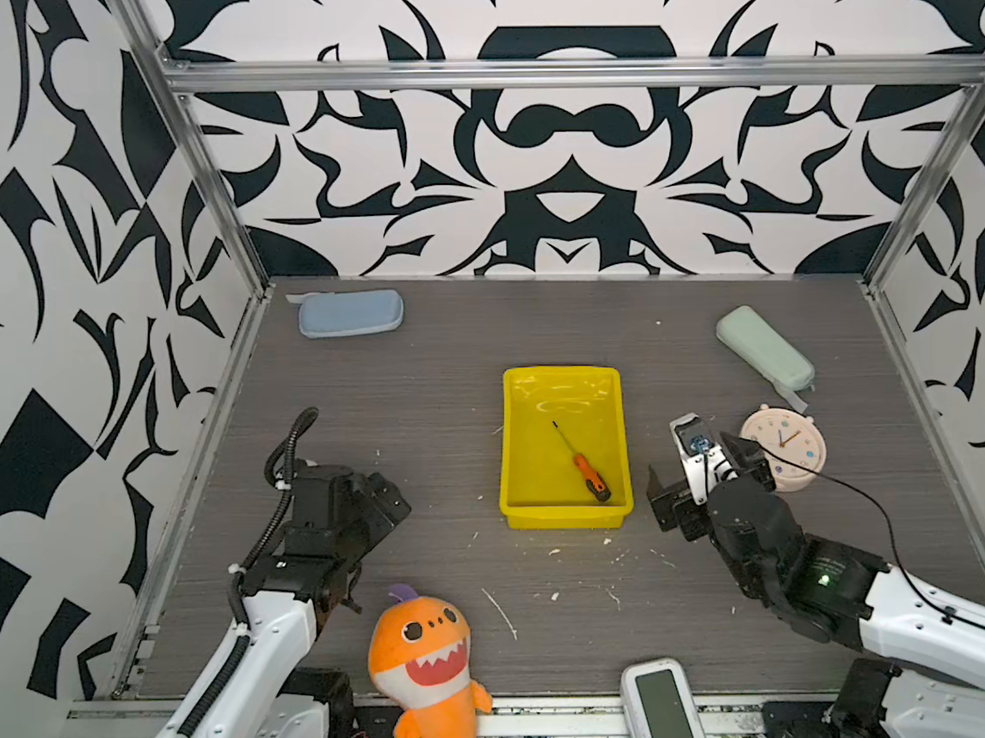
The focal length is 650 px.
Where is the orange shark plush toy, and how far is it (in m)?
(419, 648), 0.745 m
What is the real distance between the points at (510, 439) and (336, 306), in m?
0.44
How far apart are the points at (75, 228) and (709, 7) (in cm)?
87.3
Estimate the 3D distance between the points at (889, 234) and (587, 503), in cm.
76.3
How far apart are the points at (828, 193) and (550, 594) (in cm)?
82.1
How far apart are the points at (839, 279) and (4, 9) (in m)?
1.30
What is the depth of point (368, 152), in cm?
107.4
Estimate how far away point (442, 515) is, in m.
0.95
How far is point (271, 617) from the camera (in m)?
0.56
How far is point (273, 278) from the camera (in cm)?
127.2
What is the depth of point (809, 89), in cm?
99.4
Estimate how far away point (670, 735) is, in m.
0.72
